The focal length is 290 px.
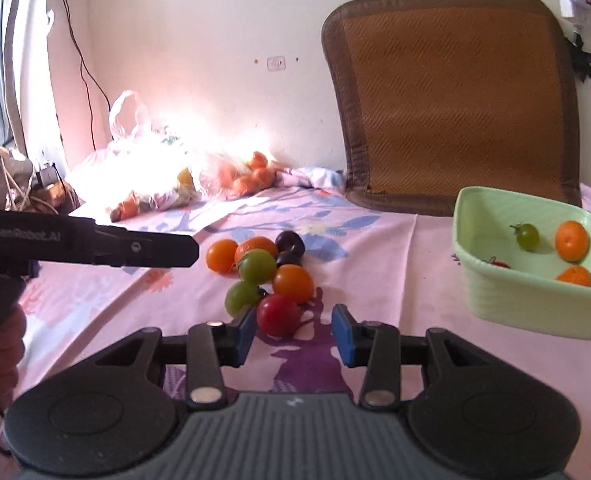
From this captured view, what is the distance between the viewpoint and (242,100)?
486mm

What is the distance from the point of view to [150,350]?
72 millimetres

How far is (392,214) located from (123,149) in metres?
0.460

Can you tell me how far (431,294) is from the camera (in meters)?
0.207

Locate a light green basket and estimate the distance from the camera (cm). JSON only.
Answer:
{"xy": [528, 300], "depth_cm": 13.9}

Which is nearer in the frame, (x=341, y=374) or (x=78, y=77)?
(x=341, y=374)

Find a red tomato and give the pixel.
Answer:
[496,263]

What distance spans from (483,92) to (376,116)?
168 millimetres

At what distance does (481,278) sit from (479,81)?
31.4cm

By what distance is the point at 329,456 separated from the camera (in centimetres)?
4.0

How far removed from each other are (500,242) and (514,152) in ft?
0.564

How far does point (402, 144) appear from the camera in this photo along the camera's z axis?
1.322 ft

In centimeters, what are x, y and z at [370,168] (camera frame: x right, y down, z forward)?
(11.8, -11.2, 44.2)

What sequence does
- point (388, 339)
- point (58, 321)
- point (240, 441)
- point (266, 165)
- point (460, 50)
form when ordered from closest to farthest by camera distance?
point (240, 441), point (388, 339), point (58, 321), point (460, 50), point (266, 165)

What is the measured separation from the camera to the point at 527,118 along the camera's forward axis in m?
0.287

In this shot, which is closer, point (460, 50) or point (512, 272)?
point (512, 272)

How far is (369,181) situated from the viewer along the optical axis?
0.440 metres

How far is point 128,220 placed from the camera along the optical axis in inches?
16.66

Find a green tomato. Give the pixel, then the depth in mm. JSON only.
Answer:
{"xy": [528, 236], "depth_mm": 220}

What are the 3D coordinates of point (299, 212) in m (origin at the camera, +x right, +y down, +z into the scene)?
(0.005, -0.036, 0.381)
